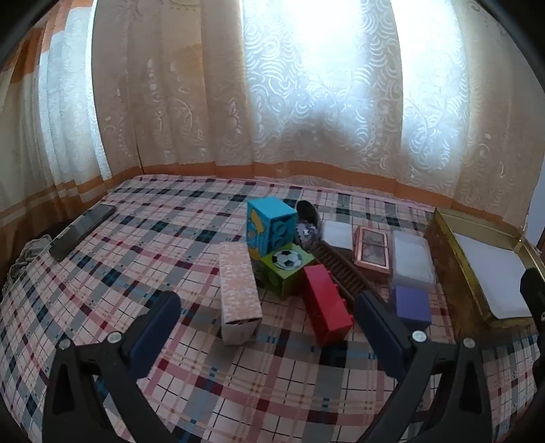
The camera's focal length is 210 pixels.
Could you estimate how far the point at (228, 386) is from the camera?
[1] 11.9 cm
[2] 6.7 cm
1

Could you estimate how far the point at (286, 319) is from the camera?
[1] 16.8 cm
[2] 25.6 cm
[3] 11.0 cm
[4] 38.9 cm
1

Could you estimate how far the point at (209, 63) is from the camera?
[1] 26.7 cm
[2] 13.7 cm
1

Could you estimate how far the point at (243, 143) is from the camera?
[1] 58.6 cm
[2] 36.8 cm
2

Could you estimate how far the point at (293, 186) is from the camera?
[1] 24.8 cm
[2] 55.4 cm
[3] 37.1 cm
3

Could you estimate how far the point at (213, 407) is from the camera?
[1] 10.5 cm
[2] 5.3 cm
1

